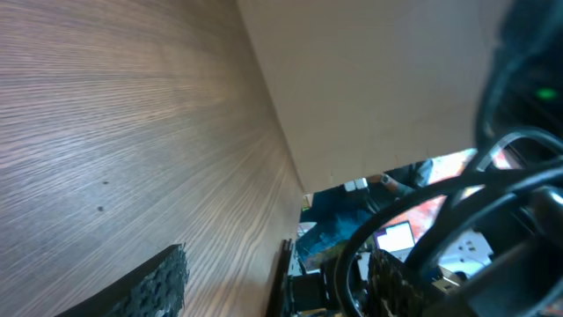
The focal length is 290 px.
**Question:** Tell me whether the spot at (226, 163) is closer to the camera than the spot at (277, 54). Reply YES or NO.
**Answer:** YES.

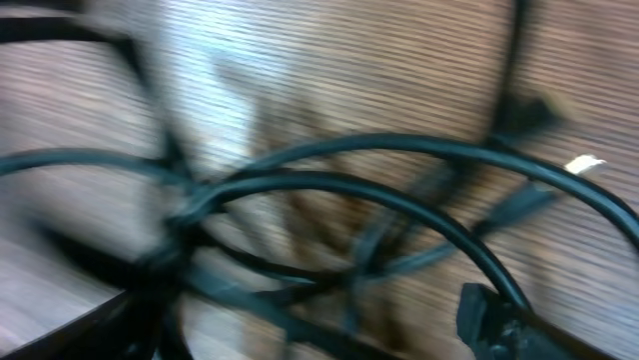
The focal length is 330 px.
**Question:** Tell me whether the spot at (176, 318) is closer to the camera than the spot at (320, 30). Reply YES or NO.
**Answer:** NO.

